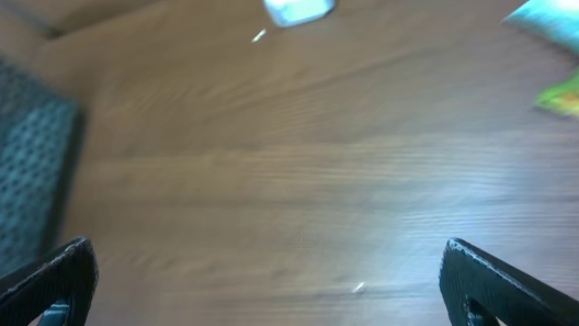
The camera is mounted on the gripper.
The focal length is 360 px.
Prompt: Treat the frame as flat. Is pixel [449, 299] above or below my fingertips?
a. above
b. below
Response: b. below

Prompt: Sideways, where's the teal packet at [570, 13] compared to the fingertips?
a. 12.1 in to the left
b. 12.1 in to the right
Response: b. 12.1 in to the right

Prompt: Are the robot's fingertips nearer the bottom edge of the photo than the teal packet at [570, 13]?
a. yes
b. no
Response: a. yes

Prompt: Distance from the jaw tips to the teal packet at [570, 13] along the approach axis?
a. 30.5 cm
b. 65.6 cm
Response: a. 30.5 cm

